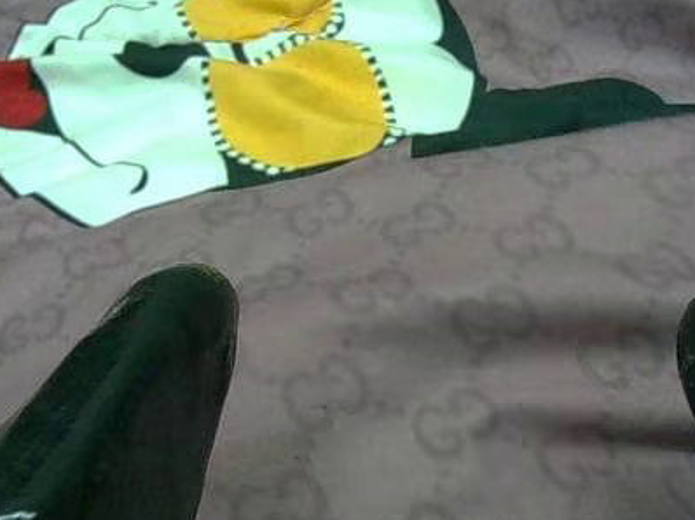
Compare the depth of point (302, 41) and point (694, 157). Which is farther? point (302, 41)
Compare the depth of point (371, 433) and point (93, 177). Which is farther? point (93, 177)
Compare the depth of point (517, 32) and point (519, 339). Which is farther? point (517, 32)
Need depth of point (456, 42) from the camera. 27.1 centimeters
how far is point (93, 177) from point (517, 32) in real life 16.1 centimeters
